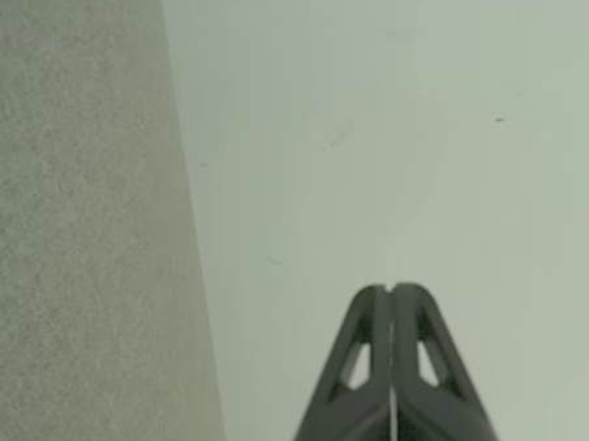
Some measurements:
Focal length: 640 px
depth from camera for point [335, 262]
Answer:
719 millimetres.
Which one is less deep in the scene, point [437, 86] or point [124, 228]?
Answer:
Point [124, 228].
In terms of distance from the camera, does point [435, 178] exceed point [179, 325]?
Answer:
Yes.
